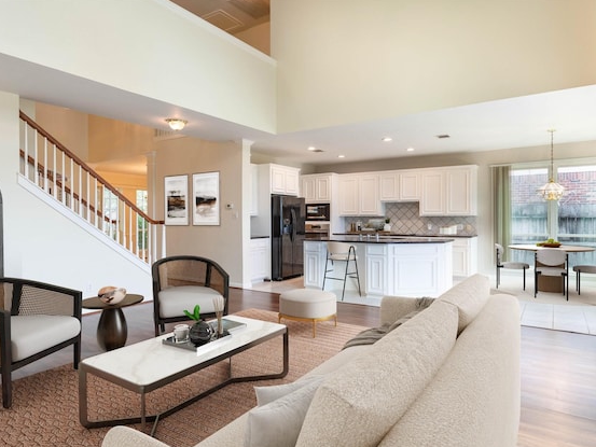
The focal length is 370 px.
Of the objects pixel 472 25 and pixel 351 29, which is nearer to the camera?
pixel 472 25

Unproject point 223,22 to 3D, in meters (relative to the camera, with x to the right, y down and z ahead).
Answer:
(-1.43, -3.88, 7.20)

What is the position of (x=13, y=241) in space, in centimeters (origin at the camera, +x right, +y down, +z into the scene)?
(-318, 20, 423)

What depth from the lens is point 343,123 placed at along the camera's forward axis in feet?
17.6

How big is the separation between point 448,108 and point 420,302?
309 centimetres

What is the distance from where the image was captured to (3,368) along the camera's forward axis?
2353mm

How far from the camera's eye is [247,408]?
93.1 inches

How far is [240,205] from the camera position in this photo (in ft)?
21.3

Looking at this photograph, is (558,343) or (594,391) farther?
(558,343)

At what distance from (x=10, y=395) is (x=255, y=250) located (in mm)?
4893

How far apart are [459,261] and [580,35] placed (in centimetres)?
452

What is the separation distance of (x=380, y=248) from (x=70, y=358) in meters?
4.03

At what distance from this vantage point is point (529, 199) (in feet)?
23.7

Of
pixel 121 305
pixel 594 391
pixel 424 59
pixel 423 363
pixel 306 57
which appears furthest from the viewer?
pixel 306 57

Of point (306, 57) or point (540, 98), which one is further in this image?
point (306, 57)

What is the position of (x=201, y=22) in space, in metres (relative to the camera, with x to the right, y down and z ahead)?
(-1.23, -2.57, 4.77)

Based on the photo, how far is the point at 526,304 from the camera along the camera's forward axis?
16.8 feet

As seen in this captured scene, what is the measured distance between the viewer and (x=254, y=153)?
795 centimetres

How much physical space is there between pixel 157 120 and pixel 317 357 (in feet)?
12.7

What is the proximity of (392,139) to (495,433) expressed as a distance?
5935 millimetres

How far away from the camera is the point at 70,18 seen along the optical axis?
140 inches

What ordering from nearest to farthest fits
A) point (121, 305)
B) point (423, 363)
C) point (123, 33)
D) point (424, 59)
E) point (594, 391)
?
1. point (423, 363)
2. point (594, 391)
3. point (121, 305)
4. point (123, 33)
5. point (424, 59)

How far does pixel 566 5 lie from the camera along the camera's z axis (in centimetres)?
384
